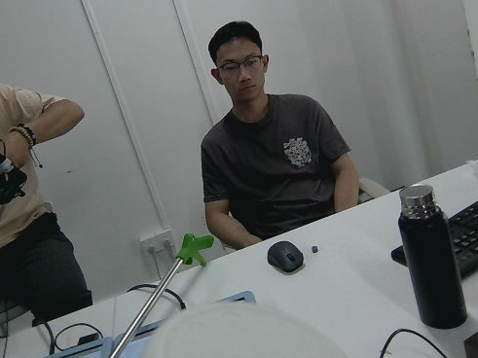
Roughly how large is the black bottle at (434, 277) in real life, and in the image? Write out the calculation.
Real size ≈ 23.2 cm
Edge pixels: (415, 185), (446, 328)
Size in the image = √((446 − 415)² + (328 − 185)²) = 146 px
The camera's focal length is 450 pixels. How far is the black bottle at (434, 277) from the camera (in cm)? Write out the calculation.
Distance = focal length × real size ÷ size in the image = 450 × 23.2 ÷ 146 = 71.5 cm
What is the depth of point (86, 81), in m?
2.239
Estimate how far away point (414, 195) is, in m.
0.678
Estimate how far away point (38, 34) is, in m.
2.172
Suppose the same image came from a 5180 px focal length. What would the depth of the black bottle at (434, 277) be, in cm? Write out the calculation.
Distance = focal length × real size ÷ size in the image = 5180 × 23.2 ÷ 146 = 823.1 cm
